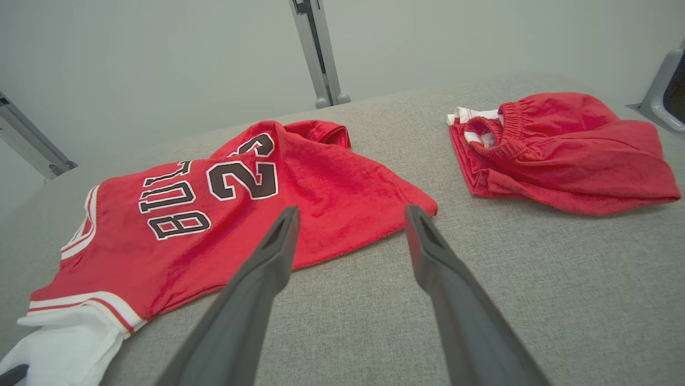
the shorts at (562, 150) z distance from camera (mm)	215
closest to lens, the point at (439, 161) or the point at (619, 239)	point at (619, 239)
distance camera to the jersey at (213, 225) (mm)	271
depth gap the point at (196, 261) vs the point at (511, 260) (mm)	49
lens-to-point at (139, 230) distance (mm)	277
